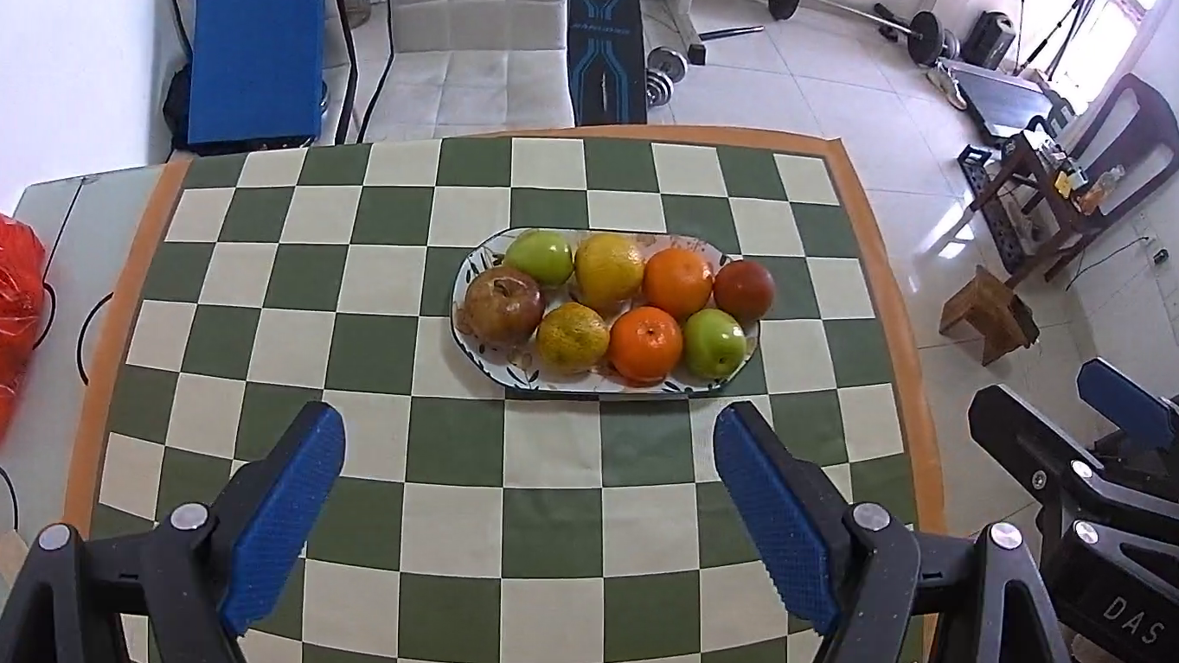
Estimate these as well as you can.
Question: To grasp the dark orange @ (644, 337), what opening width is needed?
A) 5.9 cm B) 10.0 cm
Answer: A

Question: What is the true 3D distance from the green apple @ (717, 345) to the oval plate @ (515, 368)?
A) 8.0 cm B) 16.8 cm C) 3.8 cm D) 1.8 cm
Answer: B

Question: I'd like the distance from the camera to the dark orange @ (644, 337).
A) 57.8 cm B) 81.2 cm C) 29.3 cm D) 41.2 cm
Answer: D

